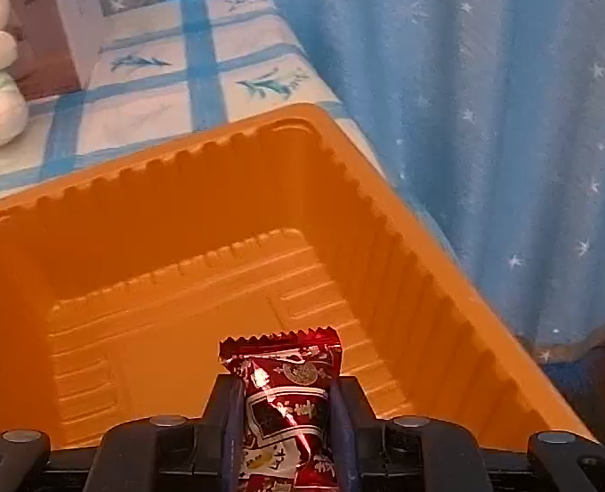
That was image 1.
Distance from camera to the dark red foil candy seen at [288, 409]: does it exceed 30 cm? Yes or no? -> no
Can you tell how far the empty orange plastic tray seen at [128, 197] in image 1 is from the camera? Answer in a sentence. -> The distance between the lens and the empty orange plastic tray seen at [128, 197] in image 1 is 36.1 cm.
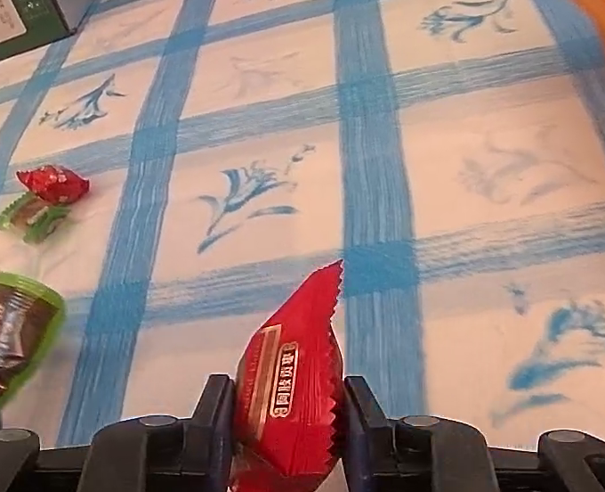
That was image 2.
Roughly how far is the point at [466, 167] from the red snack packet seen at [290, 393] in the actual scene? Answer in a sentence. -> Taking depth into account, the point at [466, 167] and the red snack packet seen at [290, 393] are 18.4 cm apart.
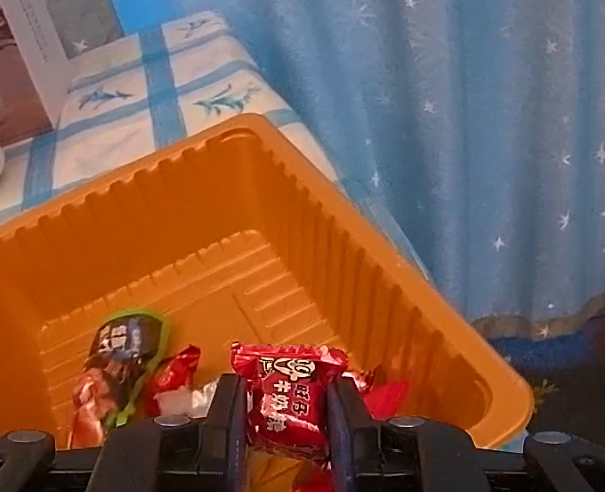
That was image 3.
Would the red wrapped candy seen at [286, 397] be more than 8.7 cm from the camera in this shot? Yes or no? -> yes
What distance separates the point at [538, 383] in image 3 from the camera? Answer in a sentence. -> The distance between the camera and the point at [538, 383] in image 3 comes out to 115.6 cm.
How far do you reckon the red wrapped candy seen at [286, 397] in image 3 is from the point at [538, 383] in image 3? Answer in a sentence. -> Going straight from the red wrapped candy seen at [286, 397] in image 3 to the point at [538, 383] in image 3 covers 112.9 cm.
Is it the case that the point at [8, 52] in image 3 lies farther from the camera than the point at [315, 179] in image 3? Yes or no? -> yes
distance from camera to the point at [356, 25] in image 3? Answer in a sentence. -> The point at [356, 25] in image 3 lies at roughly 77.4 cm from the camera.
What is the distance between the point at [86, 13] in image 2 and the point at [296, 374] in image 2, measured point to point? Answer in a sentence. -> A straight line from the point at [86, 13] in image 2 to the point at [296, 374] in image 2 would be 49.5 cm long.
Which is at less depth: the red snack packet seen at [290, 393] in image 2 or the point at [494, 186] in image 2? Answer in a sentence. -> Between the red snack packet seen at [290, 393] in image 2 and the point at [494, 186] in image 2, the one more in the foreground is the red snack packet seen at [290, 393] in image 2.
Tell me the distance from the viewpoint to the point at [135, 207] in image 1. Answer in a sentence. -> The range from the camera to the point at [135, 207] in image 1 is 36.5 cm.
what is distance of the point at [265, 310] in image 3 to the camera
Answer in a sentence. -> From where the picture was taken, the point at [265, 310] in image 3 is about 37.5 cm away.
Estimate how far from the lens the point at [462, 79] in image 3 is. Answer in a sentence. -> The camera is separated from the point at [462, 79] in image 3 by 80.4 cm.
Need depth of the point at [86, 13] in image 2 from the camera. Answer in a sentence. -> The point at [86, 13] in image 2 sits 52.8 cm from the camera.
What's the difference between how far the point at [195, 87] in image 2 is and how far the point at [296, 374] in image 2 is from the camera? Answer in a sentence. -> From the viewpoint, the point at [195, 87] in image 2 is farther than the point at [296, 374] in image 2 by approximately 25.7 cm.
